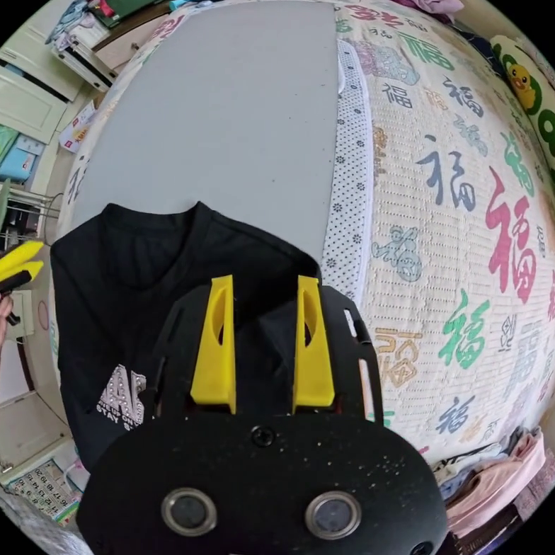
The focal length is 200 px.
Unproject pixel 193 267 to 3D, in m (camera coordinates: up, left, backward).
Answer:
(0.009, 0.074, -0.167)

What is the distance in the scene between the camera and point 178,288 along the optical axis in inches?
6.68

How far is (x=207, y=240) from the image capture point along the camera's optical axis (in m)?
0.168

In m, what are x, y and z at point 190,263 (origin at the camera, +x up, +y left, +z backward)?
(0.013, 0.077, -0.167)

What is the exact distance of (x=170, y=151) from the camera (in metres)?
0.184

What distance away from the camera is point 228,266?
0.553 ft

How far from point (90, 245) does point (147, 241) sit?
0.100 metres

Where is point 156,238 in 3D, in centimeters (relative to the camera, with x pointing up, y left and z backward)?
(4.0, 12.0, -17.4)

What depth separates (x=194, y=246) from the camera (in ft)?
0.545

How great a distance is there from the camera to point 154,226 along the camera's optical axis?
0.173 meters

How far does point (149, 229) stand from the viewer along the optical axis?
17.5 cm

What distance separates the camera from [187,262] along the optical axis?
167mm

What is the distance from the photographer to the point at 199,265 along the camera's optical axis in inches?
6.55
